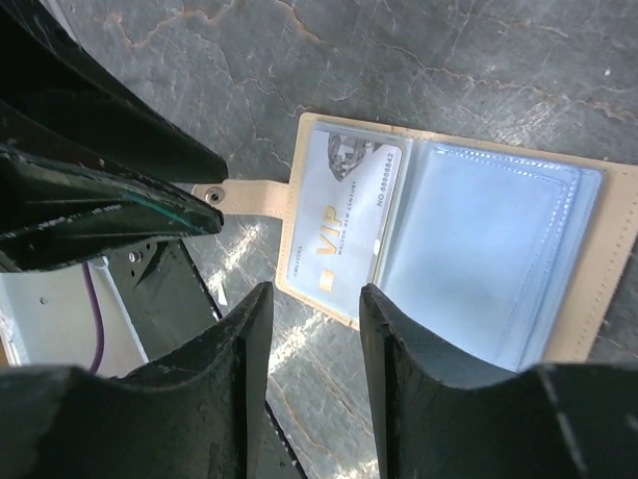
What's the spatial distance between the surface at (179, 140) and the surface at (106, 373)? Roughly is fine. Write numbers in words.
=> Thirty-five centimetres.
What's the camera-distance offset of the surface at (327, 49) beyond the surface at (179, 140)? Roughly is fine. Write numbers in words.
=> Four centimetres.
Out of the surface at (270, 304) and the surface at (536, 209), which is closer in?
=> The surface at (270, 304).
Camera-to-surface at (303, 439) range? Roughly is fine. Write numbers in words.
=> Twenty-five centimetres.
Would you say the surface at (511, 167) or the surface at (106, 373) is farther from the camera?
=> The surface at (106, 373).
